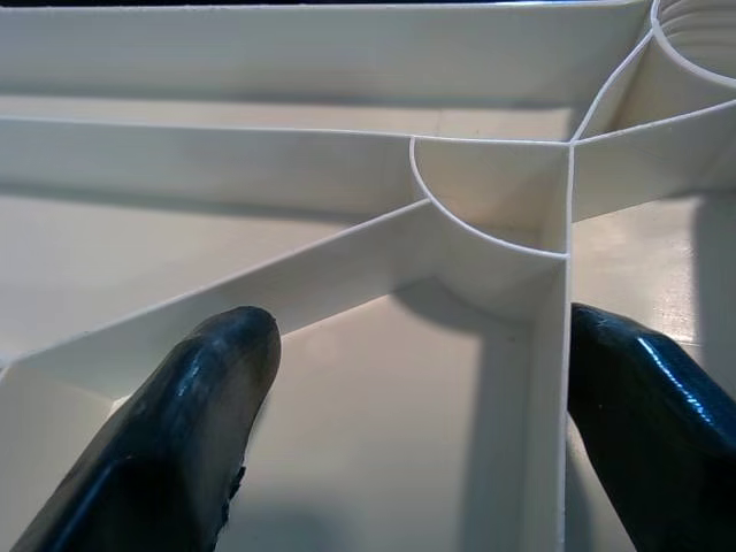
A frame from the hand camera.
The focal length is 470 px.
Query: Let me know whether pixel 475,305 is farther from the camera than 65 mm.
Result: yes
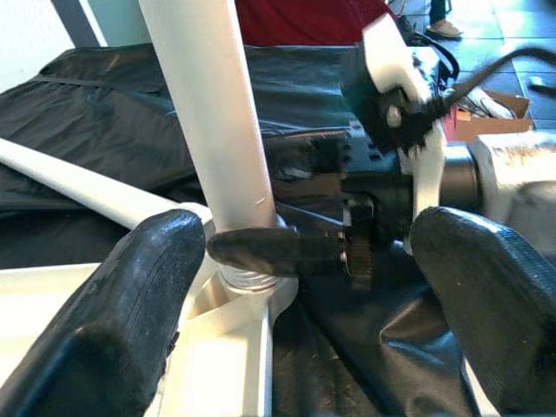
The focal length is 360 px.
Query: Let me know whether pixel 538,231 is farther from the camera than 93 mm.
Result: yes
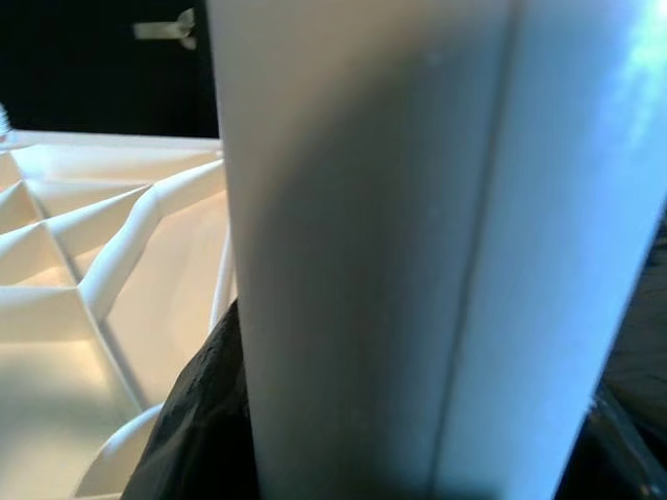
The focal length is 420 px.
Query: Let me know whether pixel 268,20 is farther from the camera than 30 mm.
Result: yes
